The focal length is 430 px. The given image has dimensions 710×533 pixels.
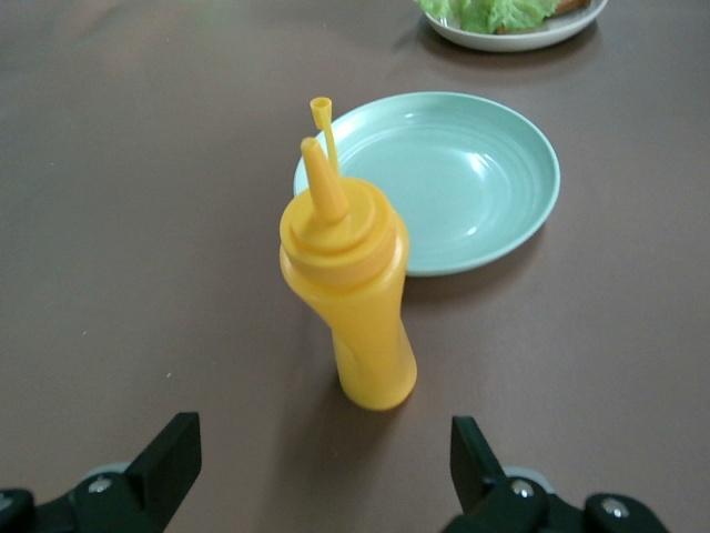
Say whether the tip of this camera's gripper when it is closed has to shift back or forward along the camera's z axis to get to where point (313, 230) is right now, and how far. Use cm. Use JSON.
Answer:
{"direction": "back", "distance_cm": 2.7}

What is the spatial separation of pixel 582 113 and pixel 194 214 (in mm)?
354

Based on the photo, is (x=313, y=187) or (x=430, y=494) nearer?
(x=313, y=187)

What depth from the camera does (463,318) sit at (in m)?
0.276

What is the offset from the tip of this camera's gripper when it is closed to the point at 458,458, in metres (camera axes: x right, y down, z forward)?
(0.043, 0.001, -0.027)

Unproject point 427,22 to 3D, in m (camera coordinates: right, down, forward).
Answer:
(0.085, -0.298, 0.517)

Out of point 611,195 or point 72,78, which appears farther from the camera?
point 72,78

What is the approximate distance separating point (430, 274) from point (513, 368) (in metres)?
0.073

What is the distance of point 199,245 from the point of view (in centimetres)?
34.6

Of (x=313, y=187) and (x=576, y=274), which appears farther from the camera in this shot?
(x=576, y=274)

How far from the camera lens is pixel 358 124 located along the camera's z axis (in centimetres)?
38.0

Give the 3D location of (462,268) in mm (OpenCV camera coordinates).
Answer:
(65, 0, 266)

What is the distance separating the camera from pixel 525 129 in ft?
1.119

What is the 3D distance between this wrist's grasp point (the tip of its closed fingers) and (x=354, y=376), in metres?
0.059

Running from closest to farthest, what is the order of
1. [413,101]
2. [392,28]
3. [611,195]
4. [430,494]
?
1. [430,494]
2. [611,195]
3. [413,101]
4. [392,28]

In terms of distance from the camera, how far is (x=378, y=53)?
488mm

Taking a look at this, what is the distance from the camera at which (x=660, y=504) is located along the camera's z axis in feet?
0.671

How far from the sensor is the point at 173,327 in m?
0.303

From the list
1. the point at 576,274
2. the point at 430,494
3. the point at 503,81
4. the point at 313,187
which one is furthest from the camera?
the point at 503,81

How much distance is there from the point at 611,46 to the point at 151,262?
49.0 centimetres

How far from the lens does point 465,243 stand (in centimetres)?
29.8

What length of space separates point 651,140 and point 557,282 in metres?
0.172

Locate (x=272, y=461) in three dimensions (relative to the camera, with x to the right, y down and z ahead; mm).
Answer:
(-48, 108, 239)

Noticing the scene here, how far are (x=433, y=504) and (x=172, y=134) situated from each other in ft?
1.366

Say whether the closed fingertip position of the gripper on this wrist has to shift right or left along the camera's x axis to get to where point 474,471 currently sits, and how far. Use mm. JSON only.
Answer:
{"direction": "right", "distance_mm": 43}

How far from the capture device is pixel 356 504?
221 mm

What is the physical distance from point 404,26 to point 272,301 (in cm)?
40.1
